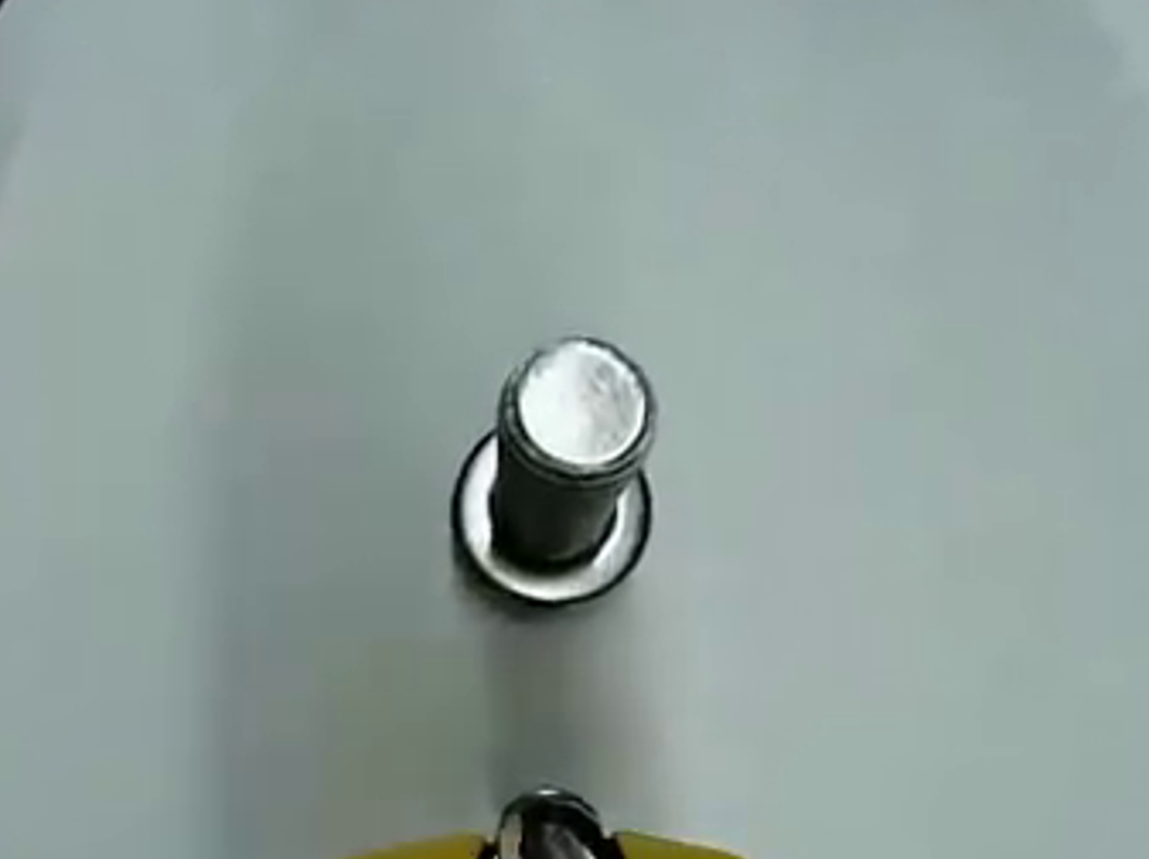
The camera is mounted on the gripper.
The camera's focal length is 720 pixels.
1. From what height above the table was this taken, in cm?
It's 14.3 centimeters up.
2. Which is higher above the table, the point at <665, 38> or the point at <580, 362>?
It's the point at <580, 362>.
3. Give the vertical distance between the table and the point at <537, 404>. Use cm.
It's 6.7 centimeters up.
